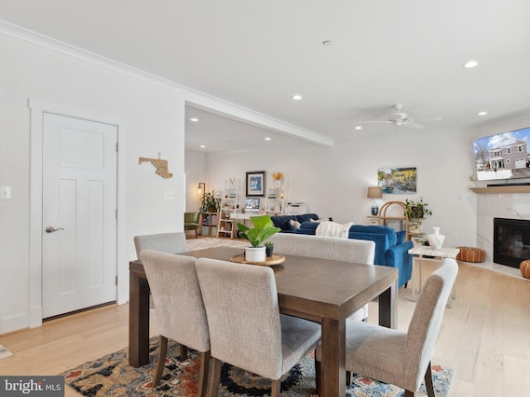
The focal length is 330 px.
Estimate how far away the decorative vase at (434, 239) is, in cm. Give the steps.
Opposite edges: (436, 226), (436, 249)
Real span ≈ 26.3 cm
Span in the image = 249 − 226 = 23 px
Distance from the camera = focal length × real span / span in the image = 330 × 26.3 / 23 = 377.3 cm
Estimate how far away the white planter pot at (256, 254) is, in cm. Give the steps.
Opposite edges: (244, 254), (266, 254)
Real span ≈ 13.3 cm
Span in the image = 266 − 244 = 22 px
Distance from the camera = focal length × real span / span in the image = 330 × 13.3 / 22 = 199.5 cm
